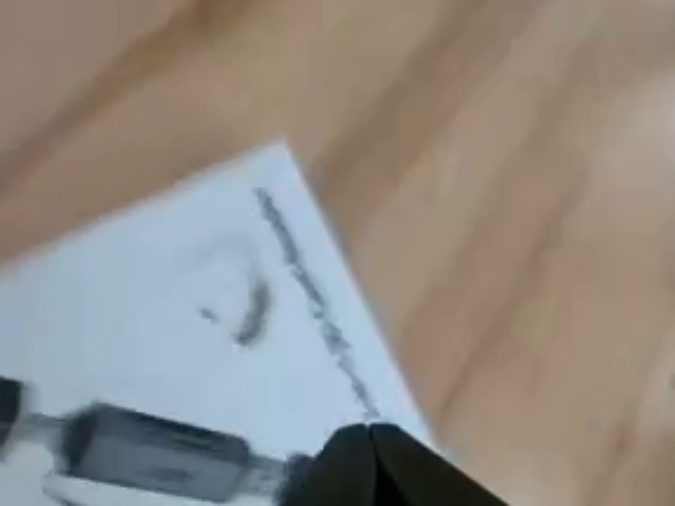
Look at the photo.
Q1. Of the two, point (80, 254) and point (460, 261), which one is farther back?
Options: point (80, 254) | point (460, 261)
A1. point (460, 261)

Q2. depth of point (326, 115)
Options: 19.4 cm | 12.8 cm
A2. 19.4 cm

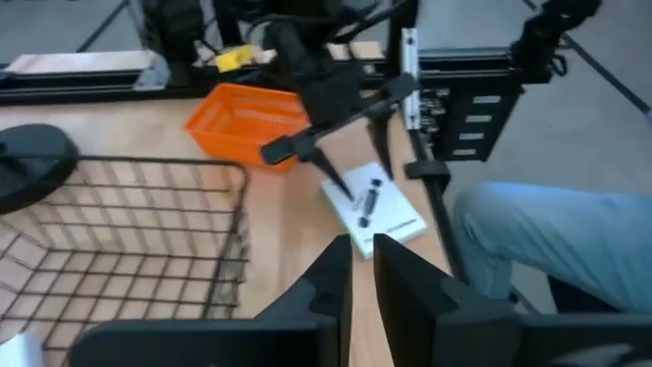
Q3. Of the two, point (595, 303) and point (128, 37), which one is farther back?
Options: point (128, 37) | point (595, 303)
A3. point (128, 37)

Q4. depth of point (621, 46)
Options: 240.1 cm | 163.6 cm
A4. 240.1 cm

